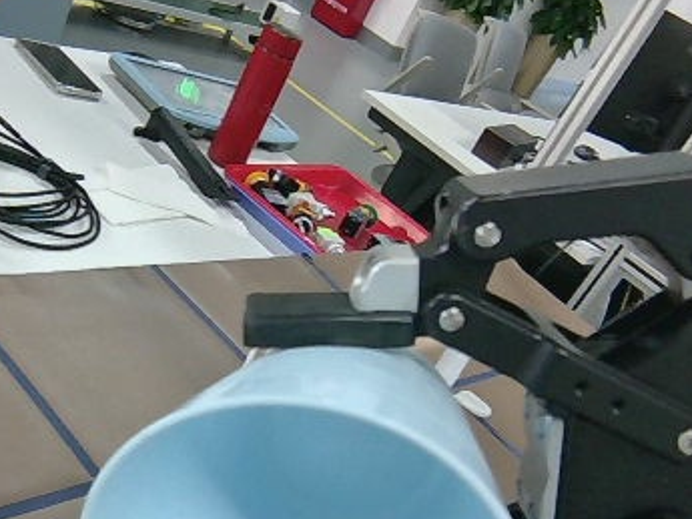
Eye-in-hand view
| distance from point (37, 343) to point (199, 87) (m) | 0.913 |
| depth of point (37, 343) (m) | 0.721 |
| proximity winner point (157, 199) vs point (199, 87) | point (157, 199) |
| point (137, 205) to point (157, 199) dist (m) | 0.049 |
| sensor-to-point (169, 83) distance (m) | 1.501 |
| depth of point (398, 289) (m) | 0.224 |
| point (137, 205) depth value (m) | 1.136 |
